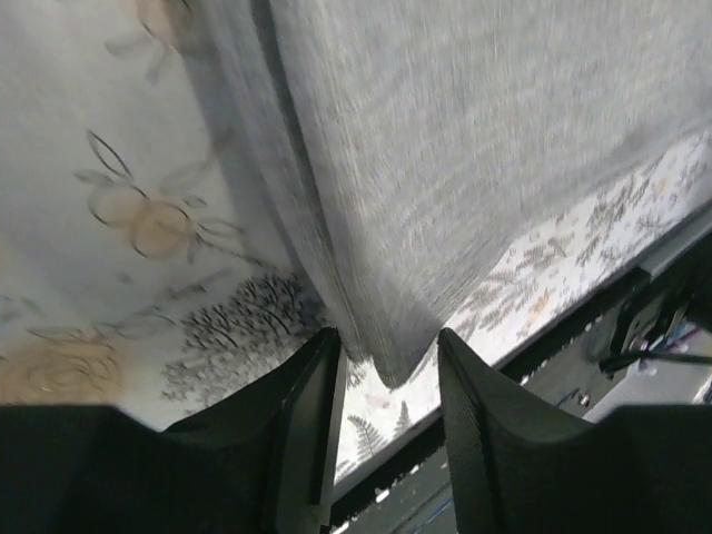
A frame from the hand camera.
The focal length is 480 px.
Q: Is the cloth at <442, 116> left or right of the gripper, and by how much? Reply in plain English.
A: 1.5 centimetres right.
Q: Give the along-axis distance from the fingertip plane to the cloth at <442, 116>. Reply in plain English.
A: Still 3.5 centimetres.
